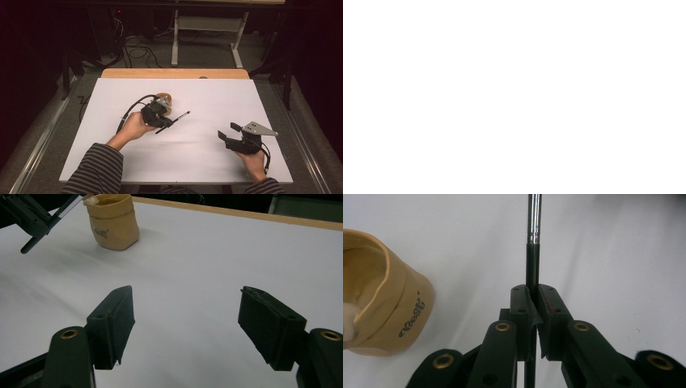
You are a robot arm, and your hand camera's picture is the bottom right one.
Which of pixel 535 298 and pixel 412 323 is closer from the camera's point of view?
pixel 535 298

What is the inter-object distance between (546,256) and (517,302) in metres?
0.142

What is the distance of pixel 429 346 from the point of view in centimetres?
17.0

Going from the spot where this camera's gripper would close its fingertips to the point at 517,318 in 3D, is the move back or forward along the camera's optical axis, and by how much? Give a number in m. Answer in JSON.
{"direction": "back", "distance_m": 0.045}

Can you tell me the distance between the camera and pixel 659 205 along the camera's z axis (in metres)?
0.238

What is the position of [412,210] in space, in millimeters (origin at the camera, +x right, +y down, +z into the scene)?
(-126, -100, 216)

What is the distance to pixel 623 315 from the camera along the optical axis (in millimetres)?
190

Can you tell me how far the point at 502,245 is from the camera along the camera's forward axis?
0.208m

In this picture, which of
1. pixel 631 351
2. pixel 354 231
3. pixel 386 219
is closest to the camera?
pixel 354 231

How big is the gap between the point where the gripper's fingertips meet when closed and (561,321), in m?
0.047

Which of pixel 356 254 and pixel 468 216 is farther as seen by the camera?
pixel 468 216

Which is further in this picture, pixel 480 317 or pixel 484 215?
pixel 484 215

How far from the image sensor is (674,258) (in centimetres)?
21.5

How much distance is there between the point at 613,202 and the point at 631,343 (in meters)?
0.184

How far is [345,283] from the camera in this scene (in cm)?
14.8

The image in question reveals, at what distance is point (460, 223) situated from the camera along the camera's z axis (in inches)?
8.41

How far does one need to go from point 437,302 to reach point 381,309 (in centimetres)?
7.1

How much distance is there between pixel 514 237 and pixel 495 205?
5.3cm

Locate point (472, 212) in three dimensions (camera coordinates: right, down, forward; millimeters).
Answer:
(-54, -99, 220)

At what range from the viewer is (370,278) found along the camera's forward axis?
0.545 feet

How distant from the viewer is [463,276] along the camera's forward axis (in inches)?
7.62

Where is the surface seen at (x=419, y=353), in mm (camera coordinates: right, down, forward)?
(-92, 60, 168)

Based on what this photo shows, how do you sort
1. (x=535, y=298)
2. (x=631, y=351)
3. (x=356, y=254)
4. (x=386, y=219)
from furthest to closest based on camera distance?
(x=386, y=219), (x=631, y=351), (x=356, y=254), (x=535, y=298)

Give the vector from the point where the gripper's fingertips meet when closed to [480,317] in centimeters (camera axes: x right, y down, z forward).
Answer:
(-4.5, 1.9, 6.8)

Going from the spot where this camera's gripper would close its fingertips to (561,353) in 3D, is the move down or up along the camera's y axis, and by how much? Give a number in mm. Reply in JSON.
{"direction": "down", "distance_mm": 17}

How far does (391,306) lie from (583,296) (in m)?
0.178

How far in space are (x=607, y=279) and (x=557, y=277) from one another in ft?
0.190
